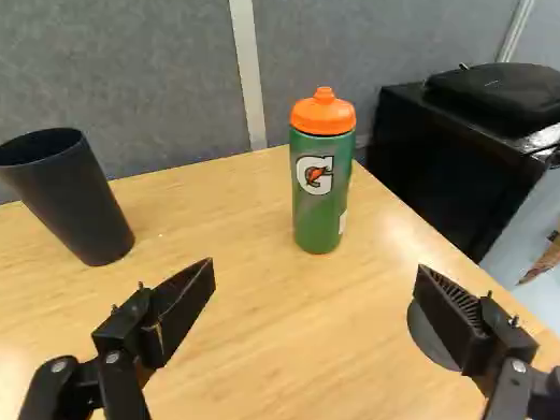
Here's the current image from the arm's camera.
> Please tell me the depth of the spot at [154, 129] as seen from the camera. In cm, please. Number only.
55.5
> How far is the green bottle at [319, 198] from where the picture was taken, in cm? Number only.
30.3
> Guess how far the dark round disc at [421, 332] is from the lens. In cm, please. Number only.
27.1
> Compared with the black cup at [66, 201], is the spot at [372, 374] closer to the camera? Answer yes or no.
yes
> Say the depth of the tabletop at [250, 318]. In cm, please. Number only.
30.6
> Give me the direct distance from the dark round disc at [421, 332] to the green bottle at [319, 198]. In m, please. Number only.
0.194
